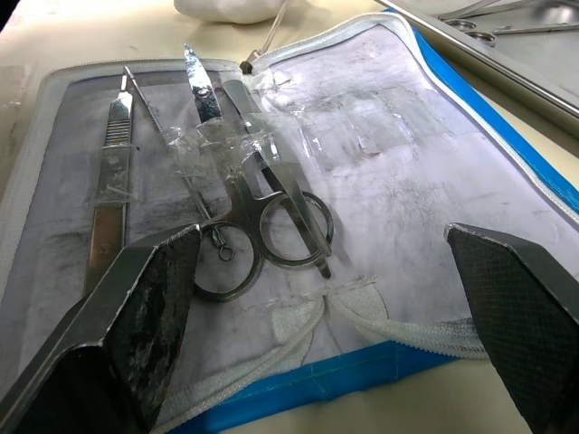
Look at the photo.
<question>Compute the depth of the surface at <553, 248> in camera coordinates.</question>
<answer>0.10 meters</answer>
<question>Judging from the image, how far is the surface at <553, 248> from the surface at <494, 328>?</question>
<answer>0.04 meters</answer>
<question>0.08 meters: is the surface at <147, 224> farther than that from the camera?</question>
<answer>yes</answer>
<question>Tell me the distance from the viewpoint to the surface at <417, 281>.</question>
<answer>0.09 meters</answer>
